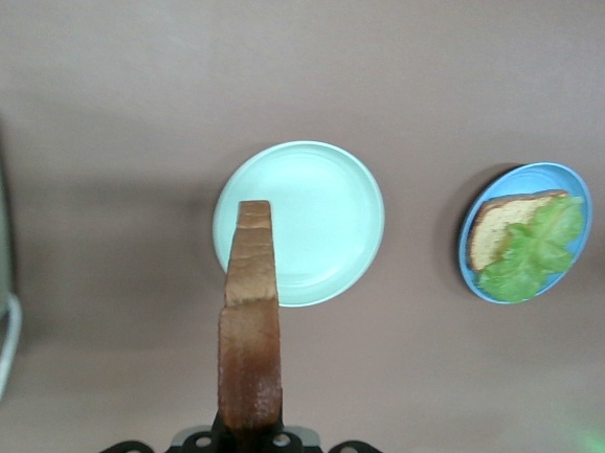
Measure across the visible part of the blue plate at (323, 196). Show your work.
Physical size ≈ 20.1 cm
Edge pixels: (232, 177), (370, 262)
Apparent size = √((370 - 232)² + (262 - 177)²) = 162 px
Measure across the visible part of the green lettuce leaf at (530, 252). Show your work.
Physical size ≈ 16.1 cm
Edge pixels: (483, 290), (581, 213)
Apparent size = √((581 - 483)² + (290 - 213)²) = 125 px
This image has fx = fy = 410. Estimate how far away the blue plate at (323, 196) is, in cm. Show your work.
Distance from the camera = focal length × physical size / apparent size = 410 × 20.1 / 162 = 50.9 cm
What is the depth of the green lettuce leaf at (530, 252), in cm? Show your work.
Distance from the camera = focal length × physical size / apparent size = 410 × 16.1 / 125 = 52.8 cm
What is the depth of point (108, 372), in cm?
50.7
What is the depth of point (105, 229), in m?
0.445
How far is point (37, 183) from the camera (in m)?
0.414
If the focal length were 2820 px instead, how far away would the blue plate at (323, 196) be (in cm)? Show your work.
Distance from the camera = focal length × physical size / apparent size = 2820 × 20.1 / 162 = 349.9 cm
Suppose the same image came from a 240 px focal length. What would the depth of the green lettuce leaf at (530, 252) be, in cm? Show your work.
Distance from the camera = focal length × physical size / apparent size = 240 × 16.1 / 125 = 30.9 cm
